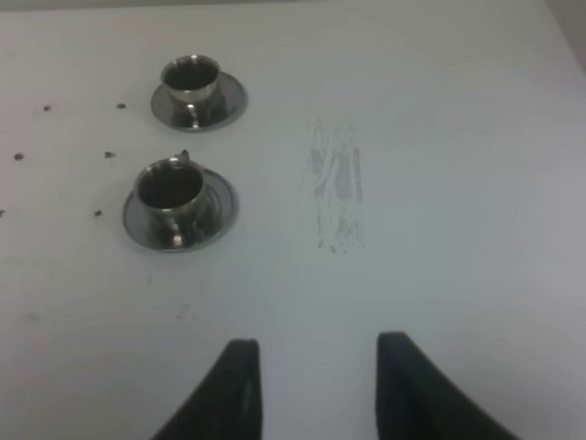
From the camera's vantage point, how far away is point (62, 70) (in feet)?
2.009

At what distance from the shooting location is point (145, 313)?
16.21 inches

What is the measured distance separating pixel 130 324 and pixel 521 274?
0.296 m

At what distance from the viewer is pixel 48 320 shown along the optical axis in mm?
411

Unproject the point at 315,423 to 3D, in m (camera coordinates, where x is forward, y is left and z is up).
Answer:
(0.357, -0.016, -0.128)

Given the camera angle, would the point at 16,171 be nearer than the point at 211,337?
No

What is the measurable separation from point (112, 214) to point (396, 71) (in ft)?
1.086

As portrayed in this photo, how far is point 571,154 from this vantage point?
0.505 metres

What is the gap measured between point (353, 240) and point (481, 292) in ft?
0.342

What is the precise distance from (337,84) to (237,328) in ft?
0.986

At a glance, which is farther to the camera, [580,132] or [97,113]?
[97,113]

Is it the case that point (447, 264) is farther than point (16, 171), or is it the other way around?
point (16, 171)

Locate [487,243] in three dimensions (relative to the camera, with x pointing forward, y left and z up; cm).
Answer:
(44.5, -15.7, -1.6)

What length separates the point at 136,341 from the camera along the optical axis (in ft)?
1.304

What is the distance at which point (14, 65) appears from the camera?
62.1cm

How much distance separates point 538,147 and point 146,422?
0.407 m

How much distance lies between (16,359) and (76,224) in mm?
124

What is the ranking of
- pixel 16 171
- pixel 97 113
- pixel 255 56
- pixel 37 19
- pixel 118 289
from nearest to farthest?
pixel 118 289 → pixel 16 171 → pixel 97 113 → pixel 255 56 → pixel 37 19

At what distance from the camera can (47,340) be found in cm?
40.1

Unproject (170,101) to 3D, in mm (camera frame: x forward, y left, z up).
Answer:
(549, 119, 121)

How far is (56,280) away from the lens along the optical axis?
17.06 inches

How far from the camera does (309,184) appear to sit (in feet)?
1.613

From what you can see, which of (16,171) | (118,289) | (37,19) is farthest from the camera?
(37,19)
